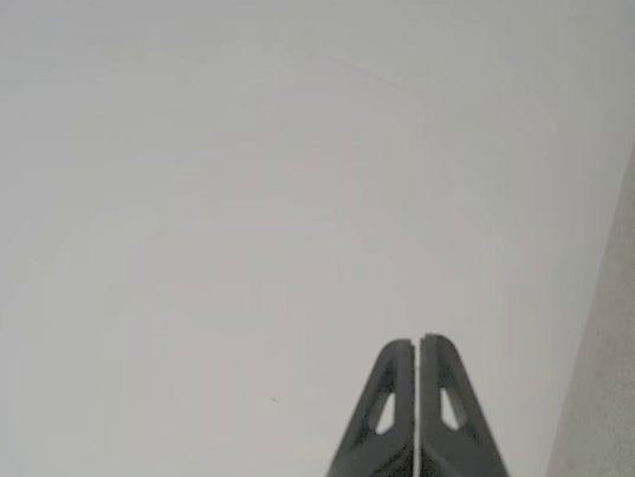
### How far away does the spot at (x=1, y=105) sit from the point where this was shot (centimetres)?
56.8 cm

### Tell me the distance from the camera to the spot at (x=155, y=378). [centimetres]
66.3 cm

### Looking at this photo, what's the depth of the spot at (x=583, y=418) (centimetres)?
42.0 cm

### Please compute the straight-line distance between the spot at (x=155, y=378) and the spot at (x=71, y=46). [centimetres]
34.0 cm

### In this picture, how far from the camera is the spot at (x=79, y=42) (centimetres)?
53.9 cm

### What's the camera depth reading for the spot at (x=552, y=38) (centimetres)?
49.4 cm

